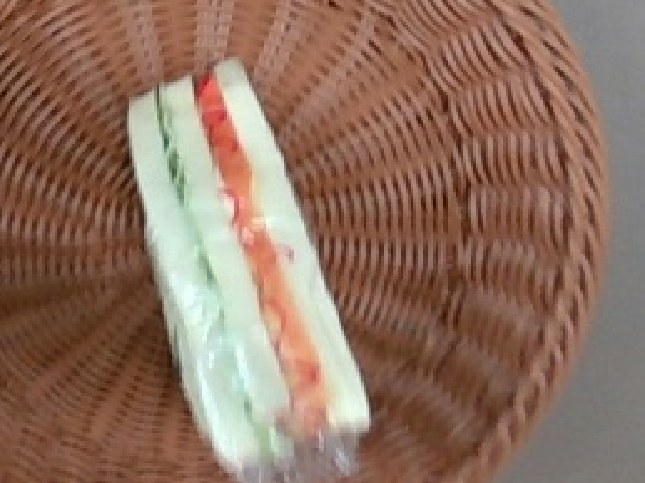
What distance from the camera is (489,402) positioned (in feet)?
1.294

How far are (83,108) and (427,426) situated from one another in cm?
18.9

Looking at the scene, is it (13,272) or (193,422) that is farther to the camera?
(193,422)

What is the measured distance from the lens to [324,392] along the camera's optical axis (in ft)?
0.981

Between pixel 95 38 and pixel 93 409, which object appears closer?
pixel 95 38

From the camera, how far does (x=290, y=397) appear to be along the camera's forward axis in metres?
0.296

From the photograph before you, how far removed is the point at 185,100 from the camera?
35.6cm

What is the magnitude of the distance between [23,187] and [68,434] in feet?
0.367

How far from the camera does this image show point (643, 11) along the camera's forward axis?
0.405m

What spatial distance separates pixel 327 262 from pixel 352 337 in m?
0.034

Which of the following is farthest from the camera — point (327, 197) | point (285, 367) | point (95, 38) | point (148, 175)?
point (327, 197)

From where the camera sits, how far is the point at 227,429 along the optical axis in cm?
29.3

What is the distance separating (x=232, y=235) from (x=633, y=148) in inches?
7.35

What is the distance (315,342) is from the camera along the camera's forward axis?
0.305 metres

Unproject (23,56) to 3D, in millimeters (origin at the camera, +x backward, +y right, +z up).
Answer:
(-362, -115, 72)

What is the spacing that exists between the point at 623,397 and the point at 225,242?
0.724ft

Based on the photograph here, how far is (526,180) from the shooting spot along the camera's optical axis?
380 mm

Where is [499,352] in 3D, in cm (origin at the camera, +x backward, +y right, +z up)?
(-39.7, 6.7, -4.3)

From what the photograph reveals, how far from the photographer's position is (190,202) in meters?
0.327

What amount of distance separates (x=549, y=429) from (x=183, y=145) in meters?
0.219

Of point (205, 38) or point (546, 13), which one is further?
point (205, 38)

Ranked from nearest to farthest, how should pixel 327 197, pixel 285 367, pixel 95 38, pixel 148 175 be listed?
pixel 285 367 → pixel 148 175 → pixel 95 38 → pixel 327 197

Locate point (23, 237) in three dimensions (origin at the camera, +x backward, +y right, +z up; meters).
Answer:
(-0.378, -0.121, 0.002)
